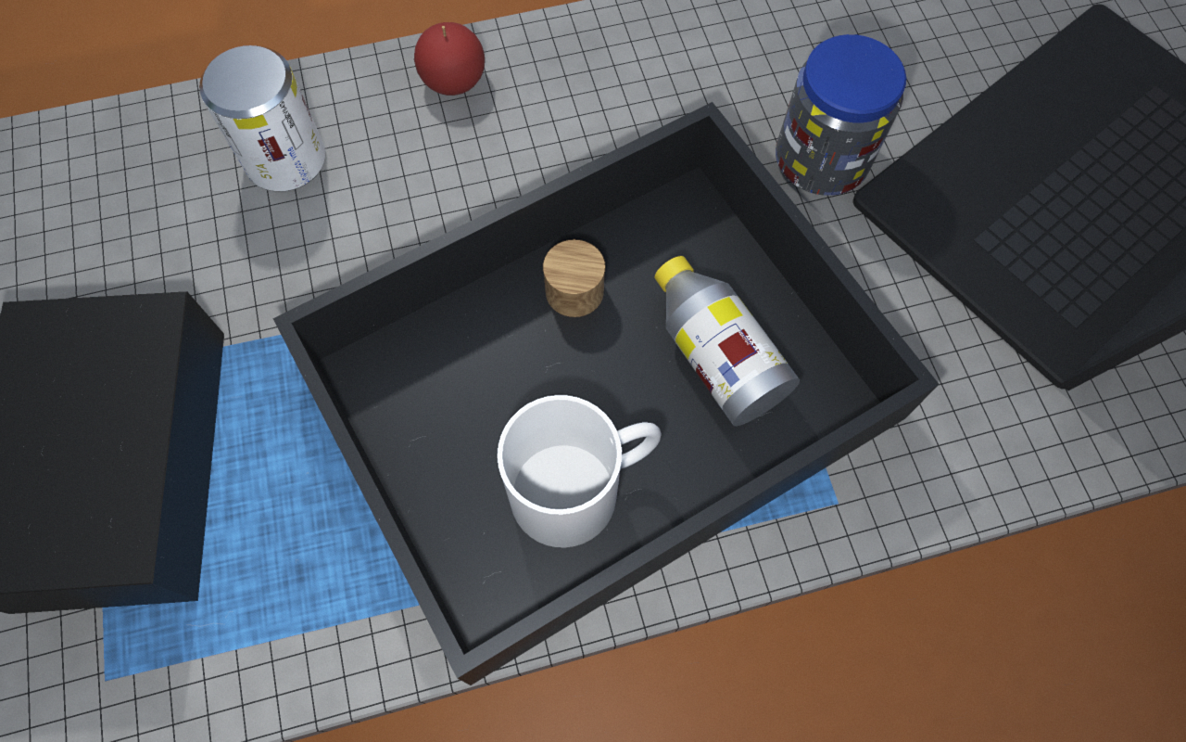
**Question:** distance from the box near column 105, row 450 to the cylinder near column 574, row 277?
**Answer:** About 36.7 centimetres.

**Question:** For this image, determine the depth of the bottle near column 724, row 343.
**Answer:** Estimated at 68.3 centimetres.

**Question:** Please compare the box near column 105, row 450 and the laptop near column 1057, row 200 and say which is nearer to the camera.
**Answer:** Pretty sure it's the box.

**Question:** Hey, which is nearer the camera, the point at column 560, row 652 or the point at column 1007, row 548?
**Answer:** Should be the point at column 560, row 652.

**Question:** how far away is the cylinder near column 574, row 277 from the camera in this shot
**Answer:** Somewhere near 72.5 centimetres.

